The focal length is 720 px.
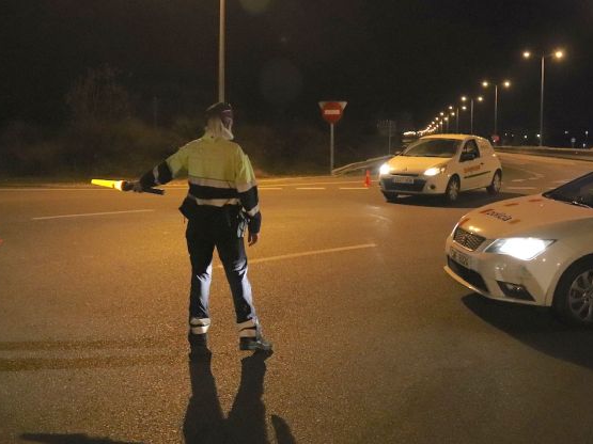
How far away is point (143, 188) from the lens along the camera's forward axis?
5.74 m

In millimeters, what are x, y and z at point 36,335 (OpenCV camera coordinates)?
(-2134, 936, 6000)

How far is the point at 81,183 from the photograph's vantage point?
74.5 feet

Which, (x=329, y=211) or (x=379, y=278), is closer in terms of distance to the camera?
(x=379, y=278)

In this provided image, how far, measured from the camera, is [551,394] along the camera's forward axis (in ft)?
15.4

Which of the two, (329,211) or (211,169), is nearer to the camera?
(211,169)

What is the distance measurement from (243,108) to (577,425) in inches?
2285

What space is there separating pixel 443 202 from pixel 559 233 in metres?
10.0

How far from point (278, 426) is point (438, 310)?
299cm

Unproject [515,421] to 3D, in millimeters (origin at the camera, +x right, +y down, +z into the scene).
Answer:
(1311, 1193, 4260)

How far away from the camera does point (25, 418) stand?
4331mm

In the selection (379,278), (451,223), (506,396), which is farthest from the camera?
(451,223)

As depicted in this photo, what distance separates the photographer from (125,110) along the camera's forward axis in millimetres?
36115

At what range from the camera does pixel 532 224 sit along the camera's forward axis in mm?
6307

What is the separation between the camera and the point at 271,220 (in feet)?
42.6

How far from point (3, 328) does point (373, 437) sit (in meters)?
3.65

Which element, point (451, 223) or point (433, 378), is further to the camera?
point (451, 223)

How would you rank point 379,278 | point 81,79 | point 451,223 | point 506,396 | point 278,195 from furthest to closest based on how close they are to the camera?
1. point 81,79
2. point 278,195
3. point 451,223
4. point 379,278
5. point 506,396

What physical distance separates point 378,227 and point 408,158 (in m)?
4.78

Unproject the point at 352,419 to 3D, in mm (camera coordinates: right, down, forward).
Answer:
(332, 1184, 4288)

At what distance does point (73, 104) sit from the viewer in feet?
116

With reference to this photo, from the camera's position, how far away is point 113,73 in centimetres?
3538

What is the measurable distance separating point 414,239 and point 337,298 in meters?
3.92
